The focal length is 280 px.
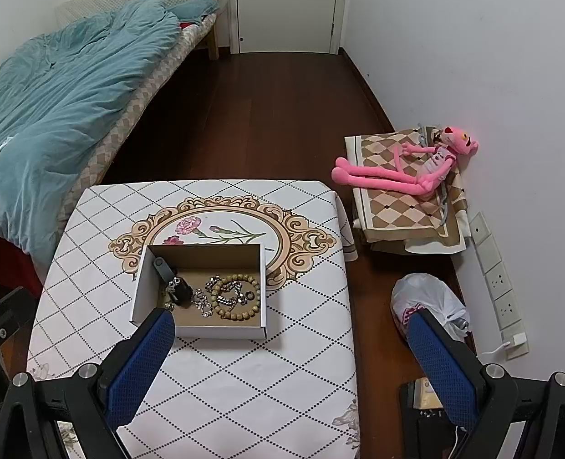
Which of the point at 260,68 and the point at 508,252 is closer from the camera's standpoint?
the point at 508,252

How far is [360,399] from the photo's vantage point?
692mm

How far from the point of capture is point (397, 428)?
2.049ft

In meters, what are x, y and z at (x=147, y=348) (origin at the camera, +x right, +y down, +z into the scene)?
(-0.049, 0.043, 0.087)

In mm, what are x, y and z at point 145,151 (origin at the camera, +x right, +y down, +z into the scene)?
(-717, -405, 1299)

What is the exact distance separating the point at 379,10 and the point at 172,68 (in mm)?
1200

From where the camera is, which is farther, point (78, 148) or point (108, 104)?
point (108, 104)

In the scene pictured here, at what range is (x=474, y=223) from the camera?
725mm

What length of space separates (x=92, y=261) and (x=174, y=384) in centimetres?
28.1

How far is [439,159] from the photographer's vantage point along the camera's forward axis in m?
0.762

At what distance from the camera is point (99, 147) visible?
63.4cm

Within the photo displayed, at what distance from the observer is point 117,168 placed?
4.026 feet

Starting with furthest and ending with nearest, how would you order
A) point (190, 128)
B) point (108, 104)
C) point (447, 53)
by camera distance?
point (190, 128) → point (447, 53) → point (108, 104)

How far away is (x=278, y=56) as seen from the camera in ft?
6.740

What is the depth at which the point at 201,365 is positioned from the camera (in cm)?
35.4

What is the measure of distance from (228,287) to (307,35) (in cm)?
234.8

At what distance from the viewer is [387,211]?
0.812 m

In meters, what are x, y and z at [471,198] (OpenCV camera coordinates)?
(0.598, -0.100, 0.740)

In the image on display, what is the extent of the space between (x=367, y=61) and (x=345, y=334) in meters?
1.792

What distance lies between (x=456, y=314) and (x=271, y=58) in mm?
2217

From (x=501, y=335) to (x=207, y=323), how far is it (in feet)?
2.498

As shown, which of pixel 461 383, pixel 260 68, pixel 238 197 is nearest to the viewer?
pixel 461 383
